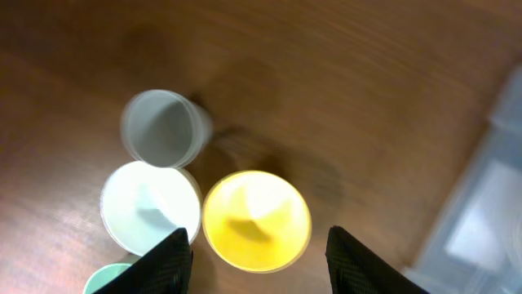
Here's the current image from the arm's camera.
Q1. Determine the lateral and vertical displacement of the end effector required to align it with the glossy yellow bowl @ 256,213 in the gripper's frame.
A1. 0.7 centimetres left; 15.7 centimetres down.

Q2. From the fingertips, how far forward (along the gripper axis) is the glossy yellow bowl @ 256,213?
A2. 20.2 centimetres forward.

